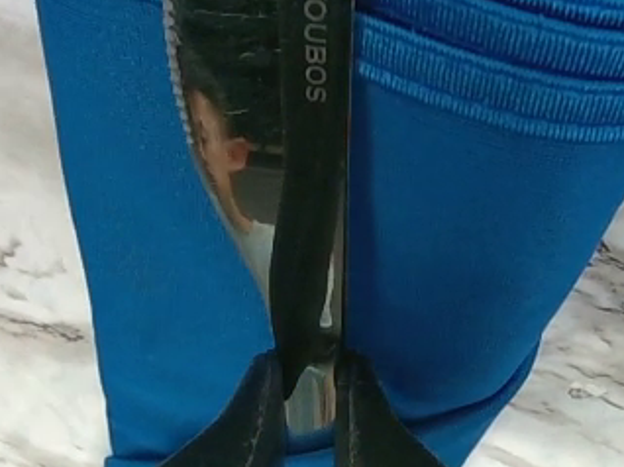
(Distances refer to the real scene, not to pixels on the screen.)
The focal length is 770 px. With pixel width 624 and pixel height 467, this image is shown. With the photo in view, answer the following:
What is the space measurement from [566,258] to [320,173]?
0.04 metres

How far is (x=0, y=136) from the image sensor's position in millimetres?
160

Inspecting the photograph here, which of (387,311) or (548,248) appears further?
(387,311)

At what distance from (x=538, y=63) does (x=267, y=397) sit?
0.06 m

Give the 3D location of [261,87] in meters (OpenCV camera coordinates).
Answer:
(-0.006, -0.019, 0.100)

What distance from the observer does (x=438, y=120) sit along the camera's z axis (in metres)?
0.10

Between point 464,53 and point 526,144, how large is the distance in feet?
0.05

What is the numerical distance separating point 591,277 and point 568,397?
3.6 cm

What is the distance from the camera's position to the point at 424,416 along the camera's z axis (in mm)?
146

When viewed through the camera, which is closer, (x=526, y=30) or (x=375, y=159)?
(x=526, y=30)

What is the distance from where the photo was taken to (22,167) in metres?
0.16

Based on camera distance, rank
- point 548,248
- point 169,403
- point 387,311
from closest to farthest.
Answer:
point 548,248
point 387,311
point 169,403

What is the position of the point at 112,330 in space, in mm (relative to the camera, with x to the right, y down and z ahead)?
(-42, 21, 165)

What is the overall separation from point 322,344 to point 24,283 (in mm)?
92

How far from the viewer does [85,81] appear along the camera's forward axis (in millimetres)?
115

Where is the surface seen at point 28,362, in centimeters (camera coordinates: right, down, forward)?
(-7.9, 3.6, 21.6)

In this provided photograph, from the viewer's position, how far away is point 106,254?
0.477ft

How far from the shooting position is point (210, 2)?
9.3 centimetres

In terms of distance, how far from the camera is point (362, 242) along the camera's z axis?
12.0 cm

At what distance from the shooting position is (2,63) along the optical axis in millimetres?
147

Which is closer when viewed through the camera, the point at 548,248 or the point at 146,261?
the point at 548,248

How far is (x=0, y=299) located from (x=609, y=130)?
16.0 centimetres

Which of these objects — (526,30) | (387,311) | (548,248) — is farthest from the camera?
(387,311)
